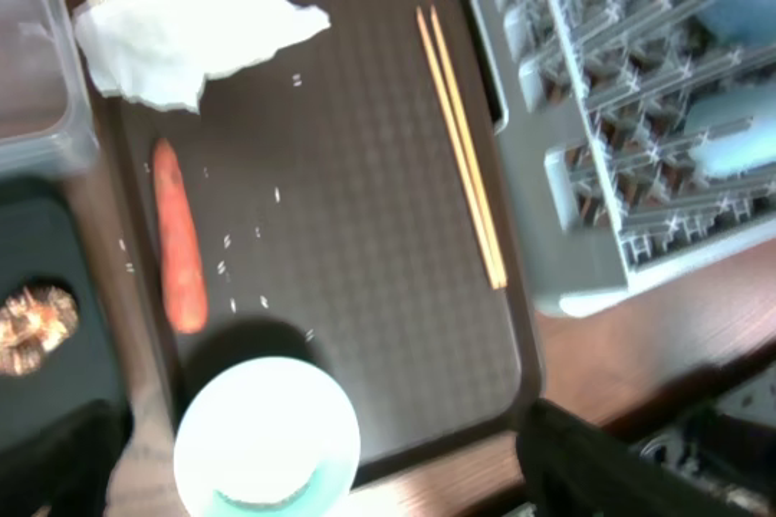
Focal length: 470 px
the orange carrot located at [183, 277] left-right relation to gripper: Left.
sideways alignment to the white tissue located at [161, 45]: Left: 105 mm.
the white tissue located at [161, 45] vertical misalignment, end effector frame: Up: 64 mm.
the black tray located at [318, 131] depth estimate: 366 mm.
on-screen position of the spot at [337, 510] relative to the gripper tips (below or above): Below.
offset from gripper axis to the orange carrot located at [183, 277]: Left: 91 mm and down: 77 mm.
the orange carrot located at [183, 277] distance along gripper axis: 205 mm.
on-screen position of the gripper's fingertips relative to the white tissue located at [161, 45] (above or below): Below.
